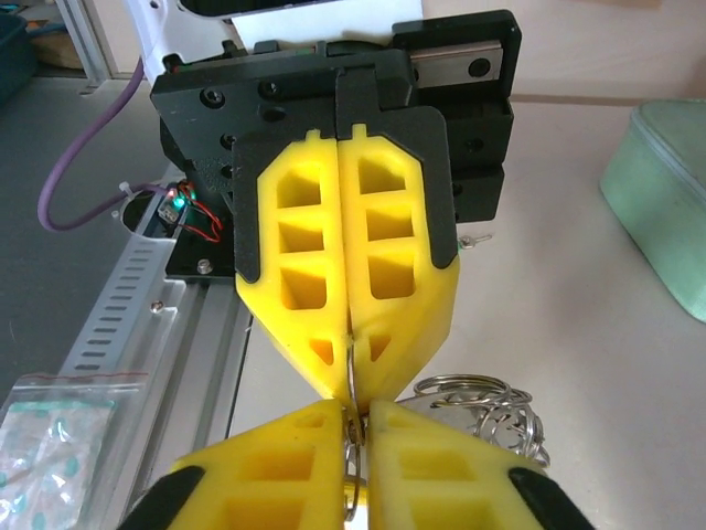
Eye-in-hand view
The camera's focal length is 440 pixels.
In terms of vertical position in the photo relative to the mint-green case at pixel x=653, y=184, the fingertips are further down.
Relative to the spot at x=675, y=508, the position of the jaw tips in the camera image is higher.
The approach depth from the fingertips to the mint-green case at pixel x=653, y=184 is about 31.3 centimetres.
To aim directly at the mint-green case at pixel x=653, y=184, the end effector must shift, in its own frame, down.
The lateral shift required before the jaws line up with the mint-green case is 26.9 centimetres to the right.
